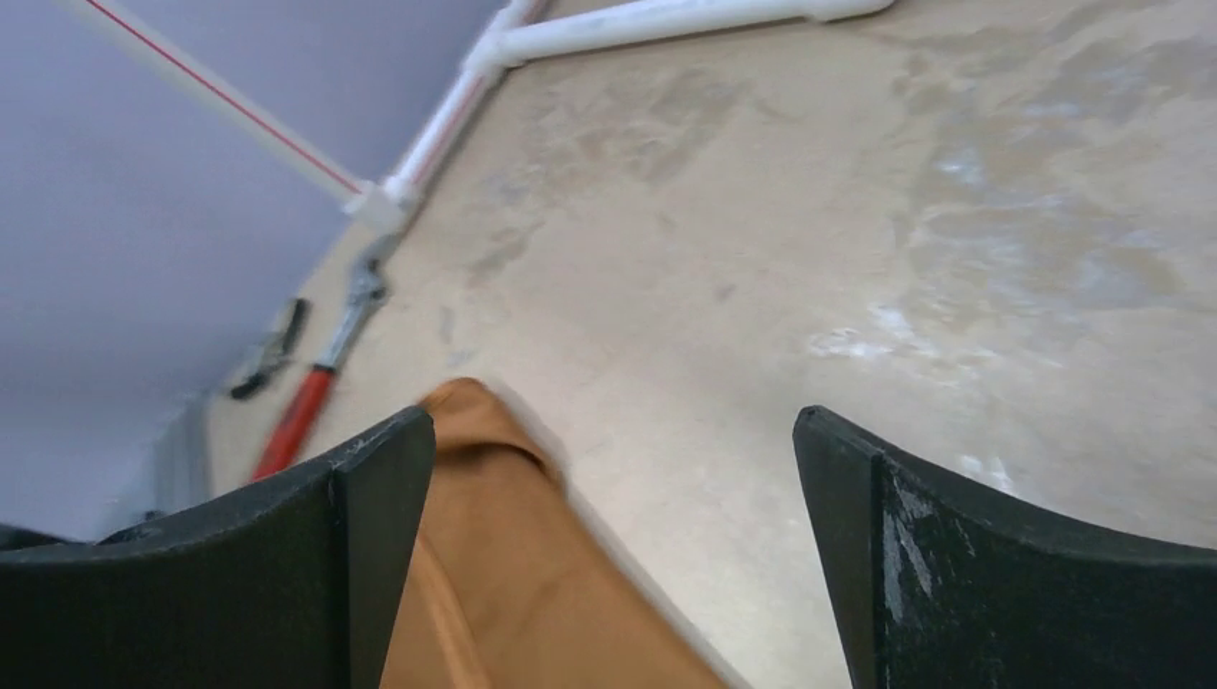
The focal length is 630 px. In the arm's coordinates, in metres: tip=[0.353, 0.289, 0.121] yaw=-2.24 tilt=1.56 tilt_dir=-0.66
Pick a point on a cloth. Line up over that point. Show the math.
Cloth: pixel (525, 613)
Spot straight below the gripper: (792, 547)
Error right in the picture ≈ -0.115 m
Error up in the picture ≈ -0.007 m
Picture right, in the arm's axes = (cos(yaw), sin(yaw)) = (cos(-2.24), sin(-2.24)) = (-0.620, -0.784)
Picture up, in the arm's axes = (-sin(yaw), cos(yaw)) = (0.784, -0.620)
Move = error right × picture right + error up × picture up = -0.115 × (-0.620, -0.784) + (-0.007) × (0.784, -0.620) = (0.066, 0.095) m
Target = tip + move = (0.353, 0.289) + (0.066, 0.095) = (0.419, 0.384) m
Length of the move = √(0.066² + 0.095²) = 0.116 m
Already lined up (within 0.02 m)? 0.116 ≥ 0.02, so no
